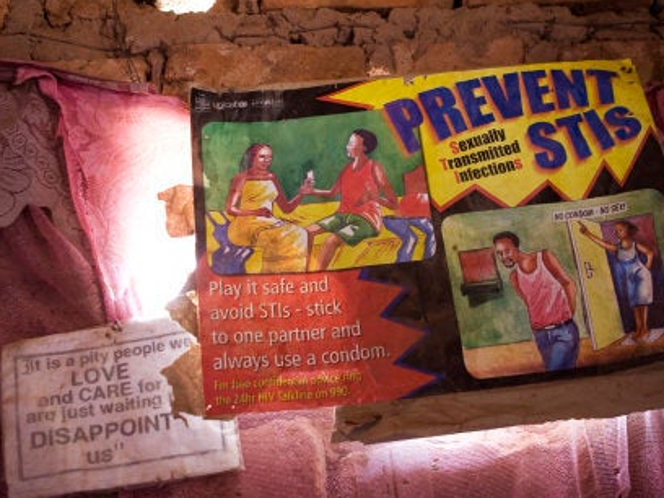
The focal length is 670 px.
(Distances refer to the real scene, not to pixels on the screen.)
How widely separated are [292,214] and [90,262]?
0.35 m

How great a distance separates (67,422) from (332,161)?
608 millimetres

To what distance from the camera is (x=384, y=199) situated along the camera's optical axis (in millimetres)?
1160

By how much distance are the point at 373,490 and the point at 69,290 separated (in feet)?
1.97

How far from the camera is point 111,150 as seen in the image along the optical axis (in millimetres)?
1203

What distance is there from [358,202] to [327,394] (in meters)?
0.33

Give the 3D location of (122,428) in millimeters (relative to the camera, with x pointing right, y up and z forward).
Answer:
(-332, -285, 1082)

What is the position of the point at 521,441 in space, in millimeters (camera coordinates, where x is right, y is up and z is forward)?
(313, -318, 1114)

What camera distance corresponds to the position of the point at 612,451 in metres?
1.11

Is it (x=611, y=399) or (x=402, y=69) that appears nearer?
(x=611, y=399)

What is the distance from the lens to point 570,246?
3.76ft

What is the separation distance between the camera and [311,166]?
1178mm

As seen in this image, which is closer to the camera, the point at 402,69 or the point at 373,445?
the point at 373,445

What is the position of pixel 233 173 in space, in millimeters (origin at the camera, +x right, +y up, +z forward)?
(-171, 132, 1170)

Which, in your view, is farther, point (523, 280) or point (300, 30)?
point (300, 30)

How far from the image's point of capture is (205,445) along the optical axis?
42.6 inches

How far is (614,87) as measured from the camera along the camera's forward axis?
1242 mm

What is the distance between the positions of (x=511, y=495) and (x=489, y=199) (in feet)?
1.61

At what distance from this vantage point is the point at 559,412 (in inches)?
42.1

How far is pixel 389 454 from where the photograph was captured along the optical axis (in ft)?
3.63

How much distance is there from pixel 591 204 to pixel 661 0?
0.53 m
